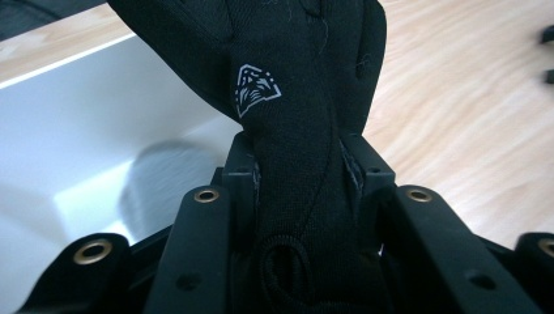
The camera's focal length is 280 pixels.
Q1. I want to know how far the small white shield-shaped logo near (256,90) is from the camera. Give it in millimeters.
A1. 95 millimeters.

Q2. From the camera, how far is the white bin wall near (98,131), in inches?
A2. 10 inches.

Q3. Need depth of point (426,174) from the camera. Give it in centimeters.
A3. 32 centimeters.

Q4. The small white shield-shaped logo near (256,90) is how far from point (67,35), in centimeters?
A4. 38 centimeters.

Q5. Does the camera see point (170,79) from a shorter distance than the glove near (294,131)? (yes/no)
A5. No.

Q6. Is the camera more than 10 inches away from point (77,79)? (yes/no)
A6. No.

